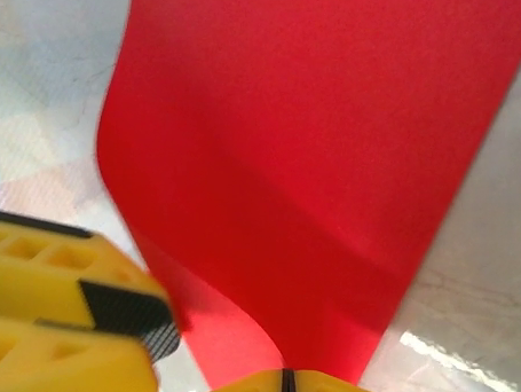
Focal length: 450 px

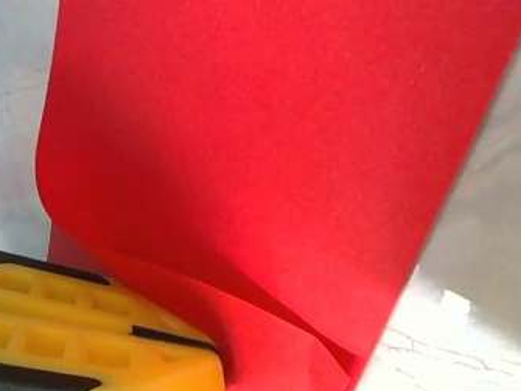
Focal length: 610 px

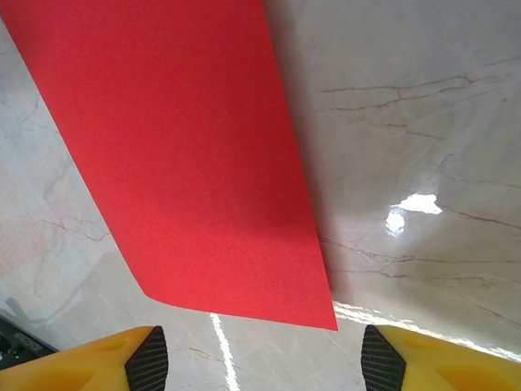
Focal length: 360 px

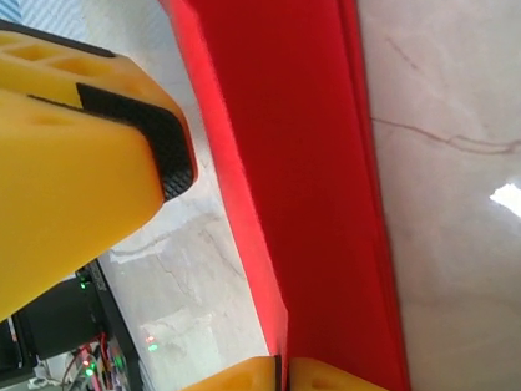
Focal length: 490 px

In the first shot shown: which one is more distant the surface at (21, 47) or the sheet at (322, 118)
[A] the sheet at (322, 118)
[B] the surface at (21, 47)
[B] the surface at (21, 47)
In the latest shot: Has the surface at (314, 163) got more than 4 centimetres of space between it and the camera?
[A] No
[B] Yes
[B] Yes
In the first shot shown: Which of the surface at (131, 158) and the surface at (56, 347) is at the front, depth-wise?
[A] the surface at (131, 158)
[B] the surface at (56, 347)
[B] the surface at (56, 347)
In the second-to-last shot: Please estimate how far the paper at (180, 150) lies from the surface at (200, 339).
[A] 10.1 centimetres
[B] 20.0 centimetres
[A] 10.1 centimetres
